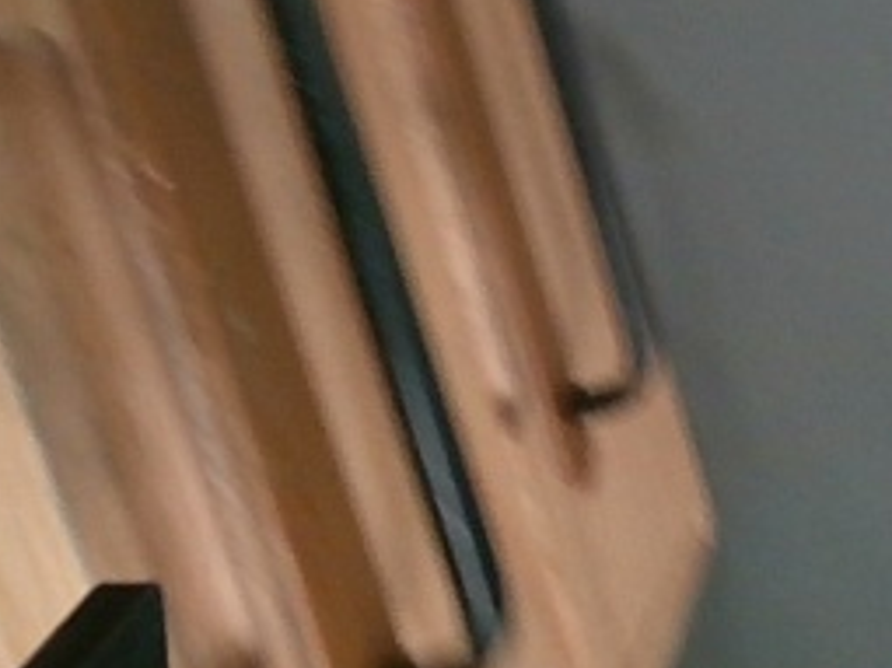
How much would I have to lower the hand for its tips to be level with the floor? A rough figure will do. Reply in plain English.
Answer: I'd estimate 362 mm.
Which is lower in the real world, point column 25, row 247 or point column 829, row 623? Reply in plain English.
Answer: It's point column 829, row 623.
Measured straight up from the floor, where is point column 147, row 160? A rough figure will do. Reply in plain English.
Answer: It's 294 mm up.
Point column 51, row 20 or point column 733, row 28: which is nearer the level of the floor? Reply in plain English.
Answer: Point column 733, row 28 is lower.
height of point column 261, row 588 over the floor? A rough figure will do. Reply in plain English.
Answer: It's 302 mm up.
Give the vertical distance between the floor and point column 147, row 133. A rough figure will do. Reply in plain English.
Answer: It's 291 mm up.
